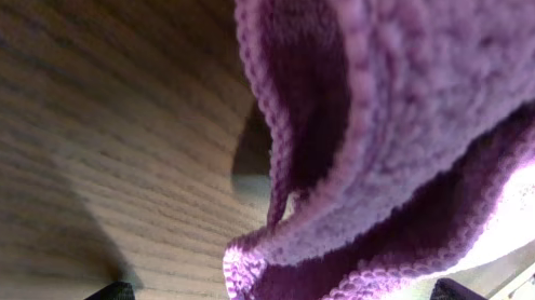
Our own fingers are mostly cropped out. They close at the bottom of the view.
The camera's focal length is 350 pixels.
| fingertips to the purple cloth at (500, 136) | 6.6 cm. |
